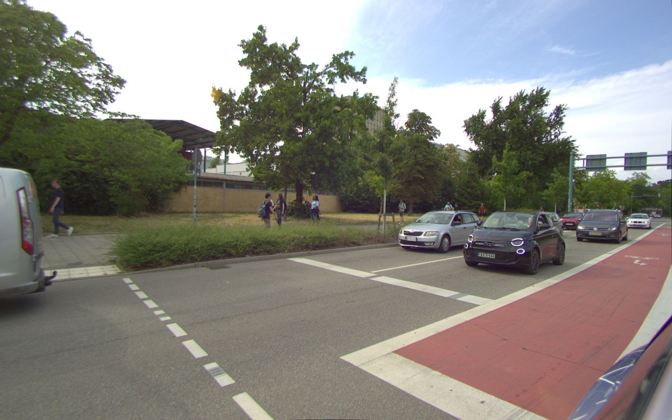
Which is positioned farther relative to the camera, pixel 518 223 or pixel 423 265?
pixel 518 223

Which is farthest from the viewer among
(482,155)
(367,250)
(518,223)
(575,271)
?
(482,155)

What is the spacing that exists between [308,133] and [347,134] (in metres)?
2.29

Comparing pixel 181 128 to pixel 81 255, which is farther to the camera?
pixel 181 128

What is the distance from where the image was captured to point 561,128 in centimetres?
5247

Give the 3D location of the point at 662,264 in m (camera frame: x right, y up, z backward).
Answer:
(9.33, -1.59, -9.79)

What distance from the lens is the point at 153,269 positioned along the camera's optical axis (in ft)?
25.7

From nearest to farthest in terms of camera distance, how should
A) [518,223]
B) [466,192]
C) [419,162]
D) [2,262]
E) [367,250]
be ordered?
1. [2,262]
2. [518,223]
3. [367,250]
4. [419,162]
5. [466,192]

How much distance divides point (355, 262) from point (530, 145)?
47.9m

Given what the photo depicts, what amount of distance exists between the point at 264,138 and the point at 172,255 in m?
12.4

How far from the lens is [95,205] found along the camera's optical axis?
20.1 metres

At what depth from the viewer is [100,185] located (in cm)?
2100

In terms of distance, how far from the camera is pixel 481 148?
5074cm

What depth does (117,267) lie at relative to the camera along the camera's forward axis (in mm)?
7762

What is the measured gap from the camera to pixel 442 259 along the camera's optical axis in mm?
10134

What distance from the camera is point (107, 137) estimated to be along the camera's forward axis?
1771cm

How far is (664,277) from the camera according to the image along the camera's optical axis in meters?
7.90

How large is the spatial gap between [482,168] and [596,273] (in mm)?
48592

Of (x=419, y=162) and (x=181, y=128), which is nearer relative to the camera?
(x=419, y=162)

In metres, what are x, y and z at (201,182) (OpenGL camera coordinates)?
(-12.19, 2.16, -32.66)

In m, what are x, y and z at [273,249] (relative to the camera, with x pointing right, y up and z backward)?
(-1.71, -1.24, -10.31)

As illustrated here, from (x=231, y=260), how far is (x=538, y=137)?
5374cm

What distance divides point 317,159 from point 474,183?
105ft
